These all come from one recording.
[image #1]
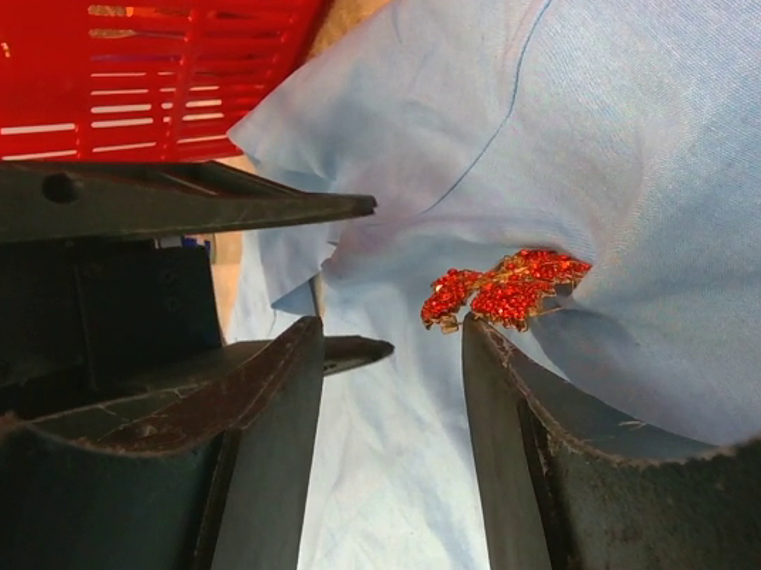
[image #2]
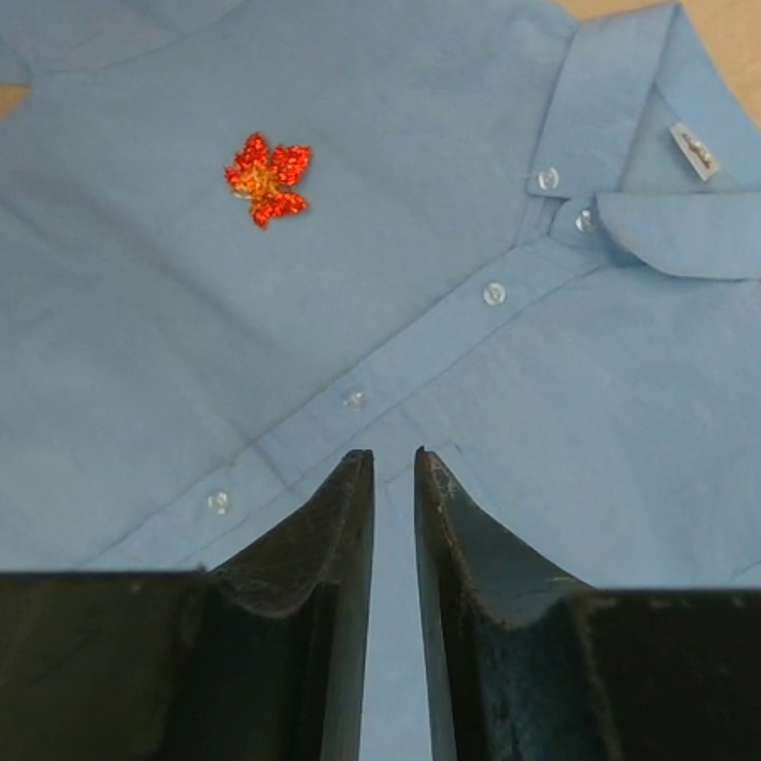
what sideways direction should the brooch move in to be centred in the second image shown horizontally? right
